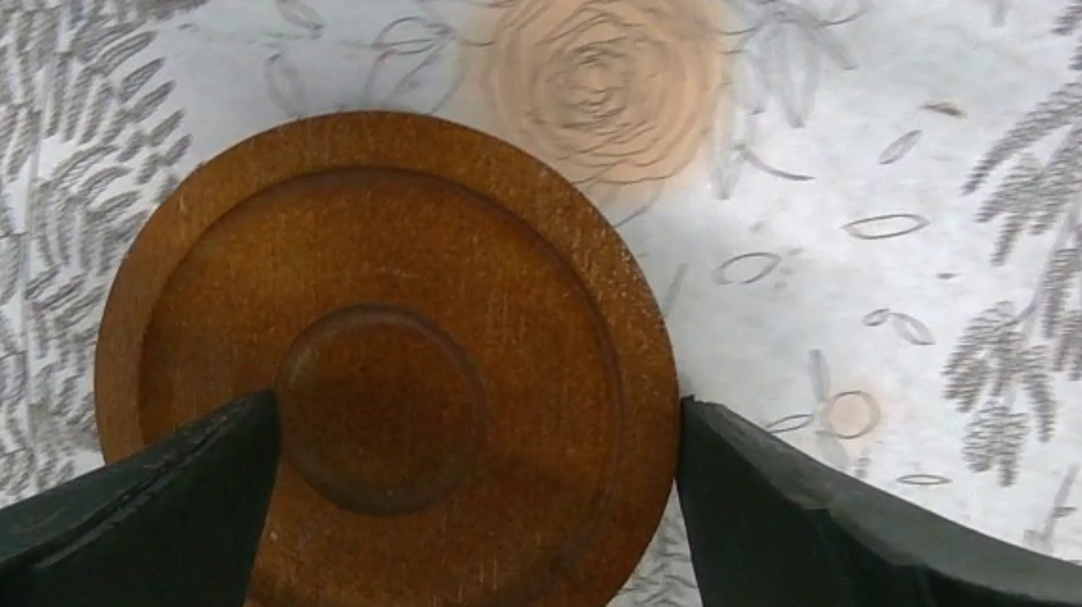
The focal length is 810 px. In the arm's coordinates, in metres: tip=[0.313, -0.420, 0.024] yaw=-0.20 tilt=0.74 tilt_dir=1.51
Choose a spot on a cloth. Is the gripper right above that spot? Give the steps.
Cloth: pixel (900, 104)
Going straight down, the gripper lands at: (472, 421)
Offset right in the picture ~ 0.073 m
Offset up in the picture ~ 0.057 m
Picture right, in the arm's axes = (cos(yaw), sin(yaw)) = (cos(-0.20), sin(-0.20)) = (0.980, -0.199)
Picture up, in the arm's axes = (-sin(yaw), cos(yaw)) = (0.199, 0.980)
Move = offset right * picture right + offset up * picture up = 0.073 * (0.980, -0.199) + 0.057 * (0.199, 0.980) = (0.083, 0.041) m
Goal = tip + move = (0.313, -0.420) + (0.083, 0.041) = (0.396, -0.379) m
Length of the move = sqrt(0.083**2 + 0.041**2) = 0.093 m
Lined up (within 0.02 m)? 0.093 >= 0.02, so no
